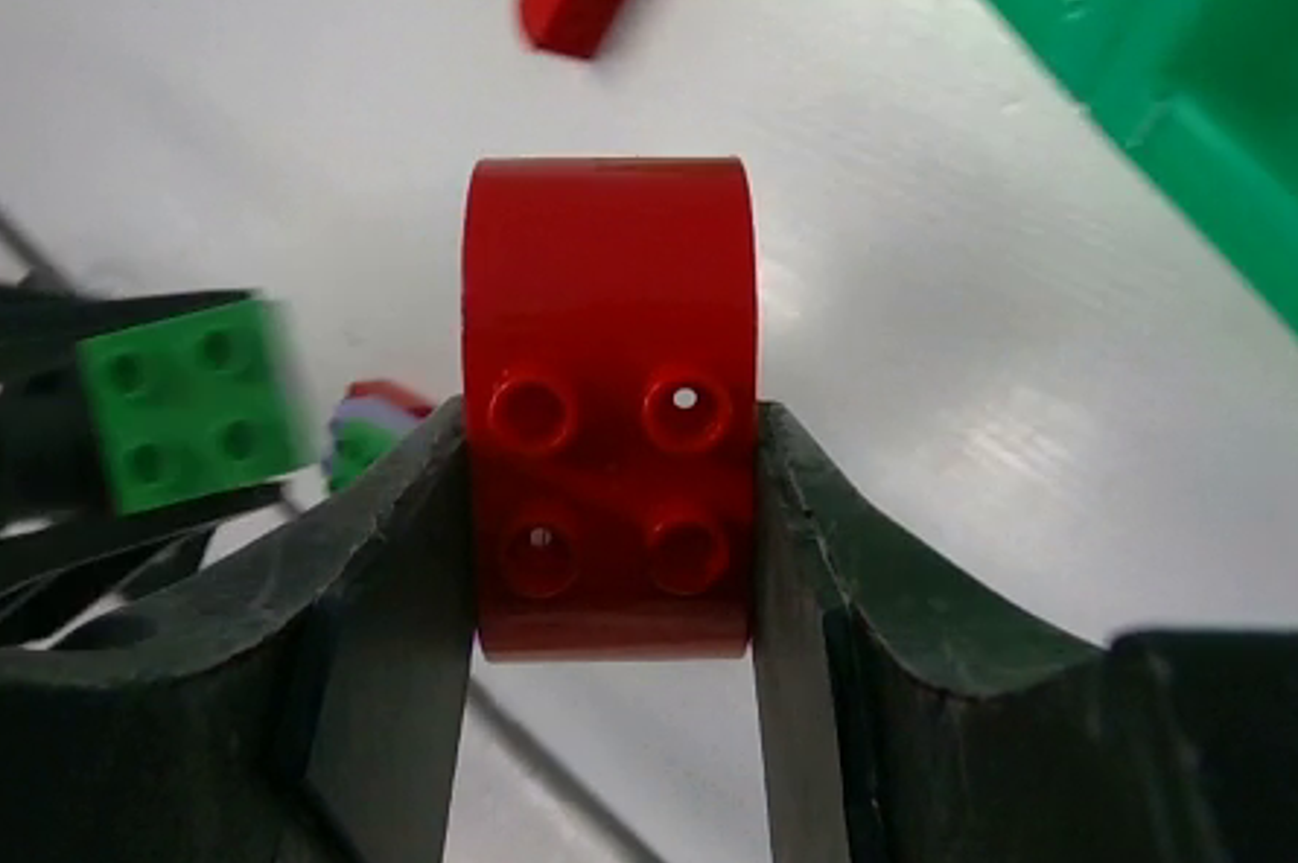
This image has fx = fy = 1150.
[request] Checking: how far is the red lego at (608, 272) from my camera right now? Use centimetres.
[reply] The camera sees the red lego at (608, 272) at a depth of 13 cm.
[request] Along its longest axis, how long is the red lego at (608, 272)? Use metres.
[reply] The longest measurement of the red lego at (608, 272) is around 0.06 m.
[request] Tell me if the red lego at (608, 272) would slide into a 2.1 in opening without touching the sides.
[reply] yep
